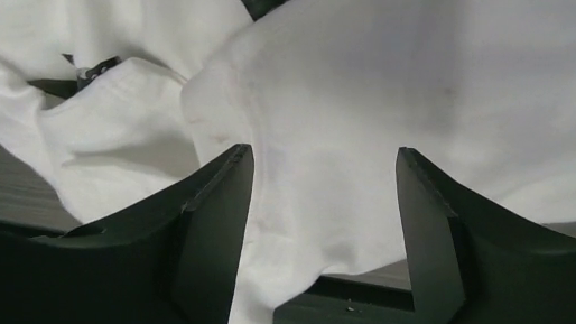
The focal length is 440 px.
1. To get my fingers lined up with the cloth at <503, 40>, which way and how far do I move sideways?
A. 6 centimetres right
B. 6 centimetres left
A. 6 centimetres right
2. By how much should the gripper move forward to bring its tips level with the cloth at <503, 40>?
A. 7 centimetres
B. 4 centimetres
B. 4 centimetres
